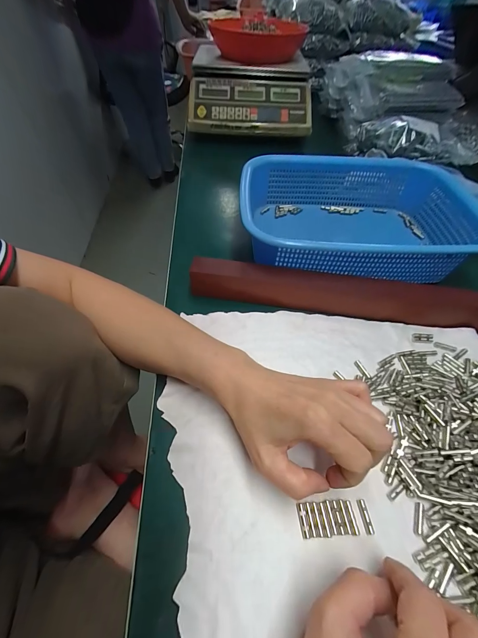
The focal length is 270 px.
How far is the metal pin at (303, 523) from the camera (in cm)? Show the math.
Edge pixels: (300, 503), (306, 539)
Actual span ≈ 2.6 cm
Apparent span = sqrt((306 - 300)^2 + (539 - 503)^2) = 36 px
Distance from the camera = focal length * actual span / apparent span = 270 * 2.6 / 36 = 19.5 cm
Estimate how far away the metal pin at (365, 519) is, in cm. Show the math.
Edge pixels: (359, 499), (371, 535)
Actual span ≈ 2.7 cm
Apparent span = sqrt((371 - 359)^2 + (535 - 499)^2) = 38 px
Distance from the camera = focal length * actual span / apparent span = 270 * 2.7 / 38 = 19.2 cm
